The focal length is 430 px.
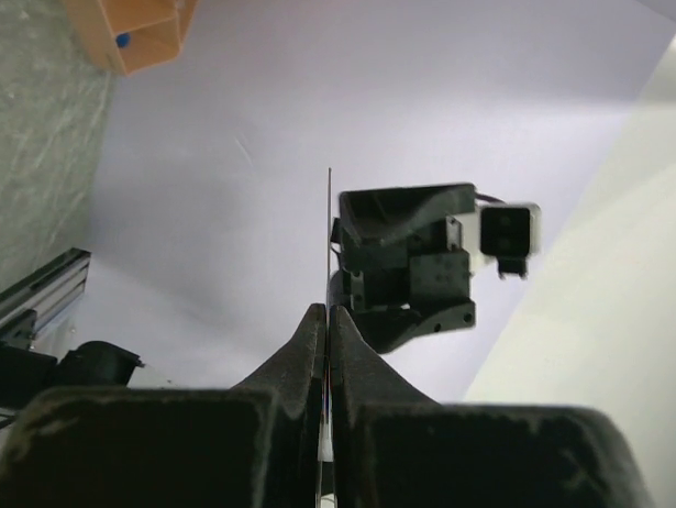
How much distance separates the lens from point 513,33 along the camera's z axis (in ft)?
2.381

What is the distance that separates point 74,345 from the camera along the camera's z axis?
75.9cm

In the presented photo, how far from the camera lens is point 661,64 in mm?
790

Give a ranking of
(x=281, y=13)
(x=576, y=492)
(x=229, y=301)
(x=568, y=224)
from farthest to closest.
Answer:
(x=568, y=224)
(x=229, y=301)
(x=281, y=13)
(x=576, y=492)

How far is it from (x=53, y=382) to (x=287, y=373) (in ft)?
1.551

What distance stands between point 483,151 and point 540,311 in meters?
0.387

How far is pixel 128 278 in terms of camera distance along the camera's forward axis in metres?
0.740

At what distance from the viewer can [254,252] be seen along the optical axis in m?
0.762

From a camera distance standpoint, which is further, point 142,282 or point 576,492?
point 142,282

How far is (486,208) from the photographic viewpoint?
1.131 ft

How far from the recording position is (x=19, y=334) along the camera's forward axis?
0.506 meters

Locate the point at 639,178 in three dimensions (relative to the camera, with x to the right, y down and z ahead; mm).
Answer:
(602, -150, 859)

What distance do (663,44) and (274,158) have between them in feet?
2.392

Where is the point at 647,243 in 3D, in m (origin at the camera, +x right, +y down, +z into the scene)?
(0.659, -0.022, 0.914)

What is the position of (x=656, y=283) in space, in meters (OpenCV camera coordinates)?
(0.708, 0.065, 0.954)

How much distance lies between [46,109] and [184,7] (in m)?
0.227

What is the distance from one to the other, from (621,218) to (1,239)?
1.032 m

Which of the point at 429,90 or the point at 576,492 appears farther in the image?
the point at 429,90

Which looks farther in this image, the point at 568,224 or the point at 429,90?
the point at 568,224

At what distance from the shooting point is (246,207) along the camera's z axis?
2.413 ft

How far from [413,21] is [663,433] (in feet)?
3.979

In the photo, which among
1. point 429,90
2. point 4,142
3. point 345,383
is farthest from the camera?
point 429,90

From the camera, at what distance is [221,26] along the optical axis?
648 millimetres
